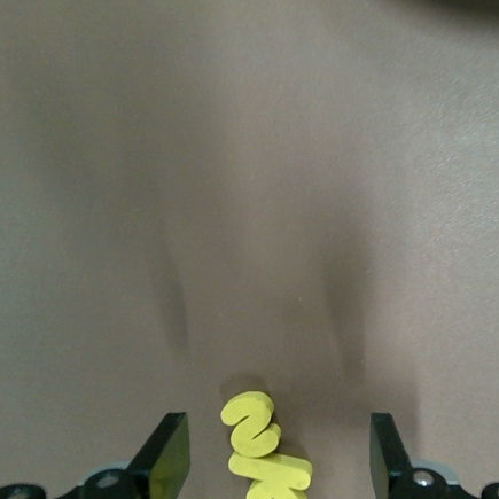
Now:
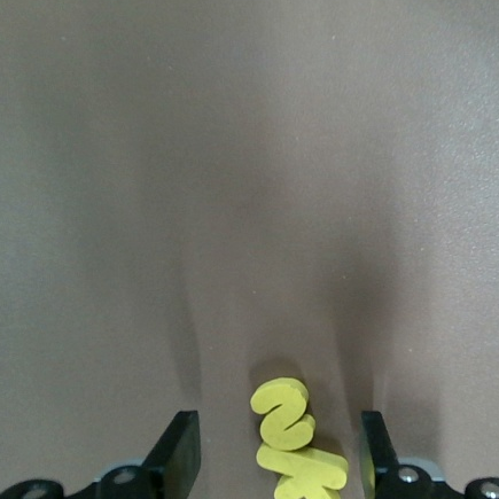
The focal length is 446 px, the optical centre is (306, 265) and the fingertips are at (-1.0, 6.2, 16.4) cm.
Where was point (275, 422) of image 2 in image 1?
[244, 432]
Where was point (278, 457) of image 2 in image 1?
[248, 463]
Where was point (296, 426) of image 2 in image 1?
[263, 434]
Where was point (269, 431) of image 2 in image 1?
[238, 441]
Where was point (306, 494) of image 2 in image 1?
[275, 496]
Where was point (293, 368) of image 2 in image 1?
[258, 382]
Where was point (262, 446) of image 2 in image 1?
[233, 455]
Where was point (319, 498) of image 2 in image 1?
out of view
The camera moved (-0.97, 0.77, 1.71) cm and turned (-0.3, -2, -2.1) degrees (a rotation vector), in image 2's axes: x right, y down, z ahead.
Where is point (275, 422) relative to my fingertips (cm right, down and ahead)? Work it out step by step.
In image 1: (244, 432)
Lens distortion: small
Corrected for the turn = (244, 432) rotated by (0.3, 2, 2.1) degrees = (254, 427)
Parallax in x = 254 - 275 = -21 px
Pixels from centre = 254 - 306 = -52 px
Depth = (focal length × move right - pixels from centre × move ahead) / parallax = (446 × (-0.97) - (-52) × 1.71) / (-21) = (-432.62 - (-88.92)) / (-21) = -343.7 / (-21) = 16.4 cm
Right of the camera = (x - centre x) × depth / focal length = (275 - 306) × 16.4 / 446 = -1.1 cm
Down from the camera = (y - centre y) × depth / focal length = (422 - 265) × 16.4 / 446 = 5.8 cm
From the fingertips = (right, down, depth) - fingertips = (-1.1, 5.8, 16.4) - (-1.0, 6.2, 16.4) = (-0.1, -0.4, 0.0) cm
Is that point where the fingertips would close? yes
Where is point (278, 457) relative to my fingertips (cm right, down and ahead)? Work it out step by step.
In image 1: (248, 463)
Lens distortion: small
Corrected for the turn = (248, 463) rotated by (0.3, 2, 2.1) degrees = (257, 457)
Parallax in x = 257 - 278 = -21 px
Pixels from centre = 257 - 306 = -49 px
Depth = (focal length × move right - pixels from centre × move ahead) / parallax = (446 × (-0.97) - (-49) × 1.71) / (-21) = (-432.62 - (-83.79)) / (-21) = -348.83 / (-21) = 16.6 cm
Right of the camera = (x - centre x) × depth / focal length = (278 - 306) × 16.6 / 446 = -1.0 cm
Down from the camera = (y - centre y) × depth / focal length = (457 - 265) × 16.6 / 446 = 7.1 cm
From the fingertips = (right, down, depth) - fingertips = (-1.0, 7.1, 16.6) - (-1.0, 6.2, 16.4) = (0.0, 0.9, 0.2) cm
Is that point where the fingertips would close? yes
